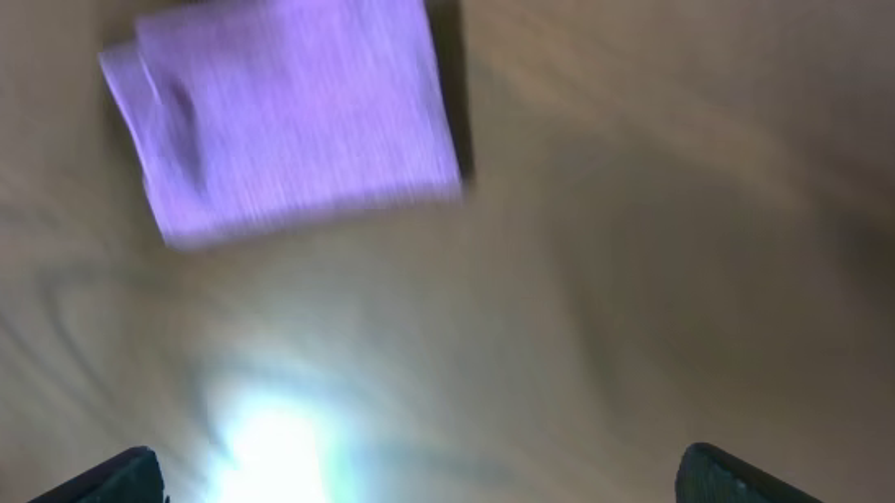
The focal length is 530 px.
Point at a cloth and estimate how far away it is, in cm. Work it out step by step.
Location: (276, 92)
Opposite edges: (132, 136), (437, 80)
Size in the image = √((437 − 132)² + (136 − 80)²) = 310 px
Actual size ≈ 15.6 cm
Depth = focal length × actual size ÷ size in the image = 530 × 15.6 ÷ 310 = 26.7 cm
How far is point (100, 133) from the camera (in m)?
0.323
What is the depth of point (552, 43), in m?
0.285
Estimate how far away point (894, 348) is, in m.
0.238
